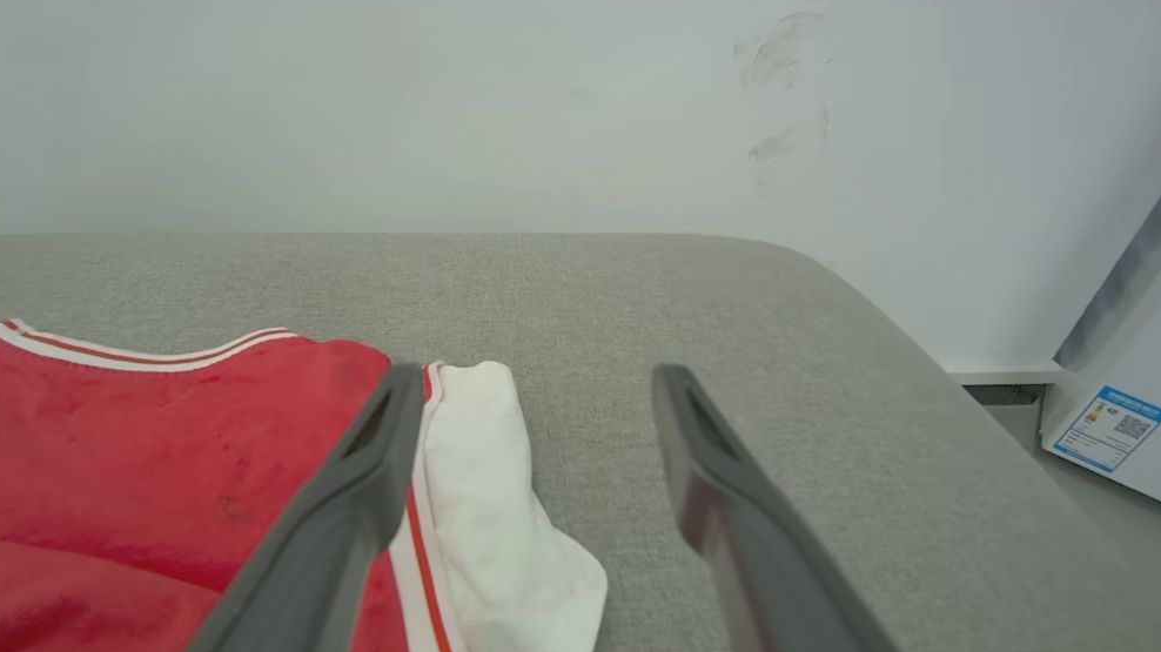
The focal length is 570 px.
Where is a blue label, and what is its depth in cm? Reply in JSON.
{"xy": [1107, 428], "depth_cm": 70.8}
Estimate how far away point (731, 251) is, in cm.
44.2
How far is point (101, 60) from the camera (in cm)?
49.5
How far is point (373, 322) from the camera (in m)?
0.315
